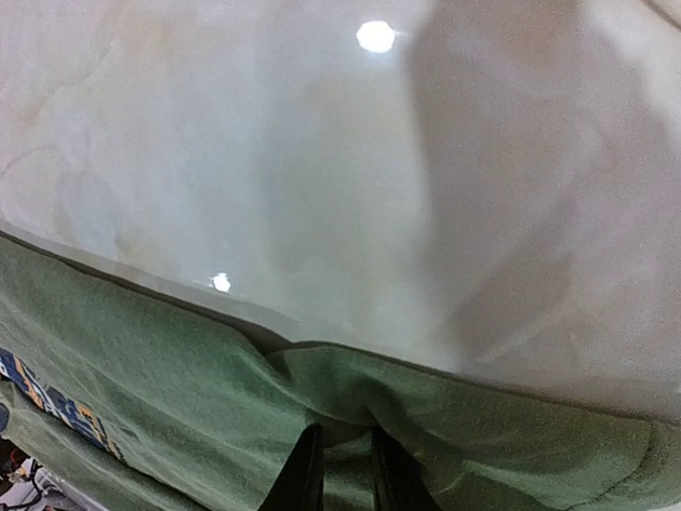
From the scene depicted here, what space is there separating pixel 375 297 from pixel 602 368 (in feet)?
0.184

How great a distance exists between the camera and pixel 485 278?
2.59 inches

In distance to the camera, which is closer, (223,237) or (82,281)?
(223,237)

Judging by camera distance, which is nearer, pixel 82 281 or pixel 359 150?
pixel 359 150

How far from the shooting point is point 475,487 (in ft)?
0.301

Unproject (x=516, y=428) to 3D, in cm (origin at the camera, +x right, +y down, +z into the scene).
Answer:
(4.3, 4.3, 7.8)

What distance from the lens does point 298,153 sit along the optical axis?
0.212 feet

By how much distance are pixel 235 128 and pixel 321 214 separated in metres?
0.024

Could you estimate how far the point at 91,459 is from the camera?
18.0cm

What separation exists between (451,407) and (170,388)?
0.086m

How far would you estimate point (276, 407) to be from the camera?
9.5 centimetres

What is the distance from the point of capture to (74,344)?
0.375 feet

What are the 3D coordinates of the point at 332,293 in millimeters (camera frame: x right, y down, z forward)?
(-2, 8, 76)

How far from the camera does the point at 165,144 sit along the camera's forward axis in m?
0.071

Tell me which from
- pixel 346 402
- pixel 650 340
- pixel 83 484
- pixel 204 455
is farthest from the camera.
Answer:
pixel 83 484

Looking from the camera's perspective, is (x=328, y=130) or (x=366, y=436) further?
(x=366, y=436)

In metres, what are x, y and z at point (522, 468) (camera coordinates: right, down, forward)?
(0.050, 0.059, 0.082)

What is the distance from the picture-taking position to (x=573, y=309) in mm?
63

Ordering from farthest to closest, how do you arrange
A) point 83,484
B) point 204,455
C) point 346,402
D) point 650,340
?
point 83,484 > point 204,455 > point 346,402 > point 650,340

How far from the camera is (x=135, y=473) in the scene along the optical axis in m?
0.170

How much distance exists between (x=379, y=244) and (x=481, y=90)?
33mm

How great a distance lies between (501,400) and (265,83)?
0.275 feet
